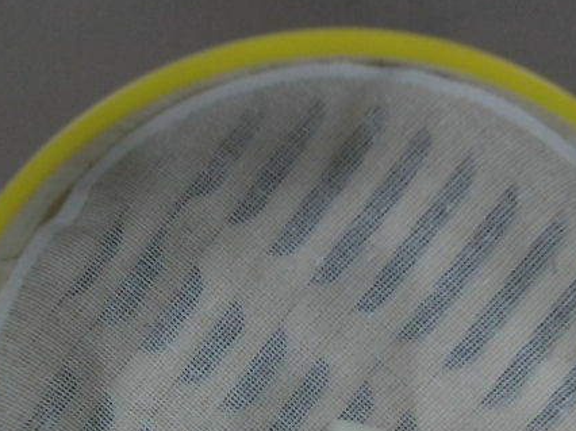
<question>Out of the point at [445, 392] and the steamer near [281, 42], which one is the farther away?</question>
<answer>point at [445, 392]</answer>
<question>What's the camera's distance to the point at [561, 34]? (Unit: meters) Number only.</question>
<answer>0.206</answer>
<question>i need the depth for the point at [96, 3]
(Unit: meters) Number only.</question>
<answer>0.221</answer>
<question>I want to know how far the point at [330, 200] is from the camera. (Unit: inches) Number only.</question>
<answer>7.5</answer>
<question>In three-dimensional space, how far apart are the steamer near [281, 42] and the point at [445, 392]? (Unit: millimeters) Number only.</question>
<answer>112</answer>
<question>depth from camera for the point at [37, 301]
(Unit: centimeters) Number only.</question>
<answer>19.0</answer>
